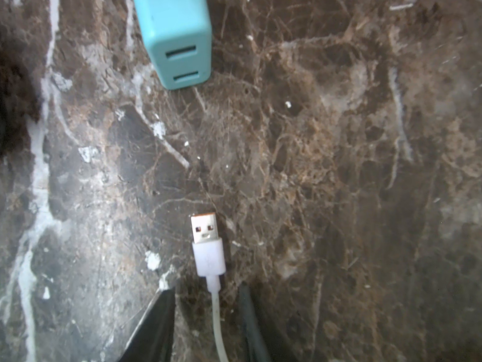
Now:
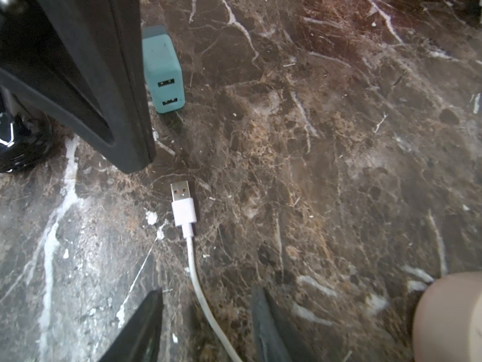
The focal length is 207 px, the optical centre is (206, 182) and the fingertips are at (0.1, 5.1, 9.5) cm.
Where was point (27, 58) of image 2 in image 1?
out of view
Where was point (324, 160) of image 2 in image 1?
[409, 203]
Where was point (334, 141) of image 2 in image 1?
[435, 172]
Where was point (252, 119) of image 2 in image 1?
[315, 116]
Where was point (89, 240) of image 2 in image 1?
[73, 279]
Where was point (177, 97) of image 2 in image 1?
[198, 69]
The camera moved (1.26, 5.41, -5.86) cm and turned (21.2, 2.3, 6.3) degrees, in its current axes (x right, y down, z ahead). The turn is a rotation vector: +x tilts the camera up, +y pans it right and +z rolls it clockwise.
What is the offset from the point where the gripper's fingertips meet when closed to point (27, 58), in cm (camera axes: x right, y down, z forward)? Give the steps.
In image 1: out of view, so can't triangulate
Depth by eye ≈ 8.3 cm
Right of the camera ≈ -7.2 cm
Down from the camera ≈ -4.7 cm
Offset = (right, down, depth) - fingertips = (-7.2, -4.7, 8.3) - (0.1, 5.1, 9.5) = (-7.3, -9.8, -1.2) cm
Between the fingers? no
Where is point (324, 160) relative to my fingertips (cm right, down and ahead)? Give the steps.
In image 1: (409, 203)
Lens distortion: small
Without the rotation = (409, 203) rotated by (-21.2, -2.3, -6.3) degrees = (416, 260)
Shift in y = 260 - 160 = 100 px
Pixels from centre = 260 - 182 = 78 px
Depth = (focal length * move down - pixels from centre * move ahead) / shift = (207 * 5.41 - 78 * (-5.86)) / 100 = (1119.87 - (-457.08)) / 100 = 1576.95 / 100 = 15.8 cm
Right of the camera = (x - centre x) * depth / focal length = (324 - 206) * 15.8 / 207 = 9.0 cm
Down from the camera = (y - centre y) * depth / focal length = (160 - 182) * 15.8 / 207 = -1.7 cm
Offset = (right, down, depth) - fingertips = (9.0, -1.7, 15.8) - (0.1, 5.1, 9.5) = (8.9, -6.8, 6.3) cm
Between the fingers? no
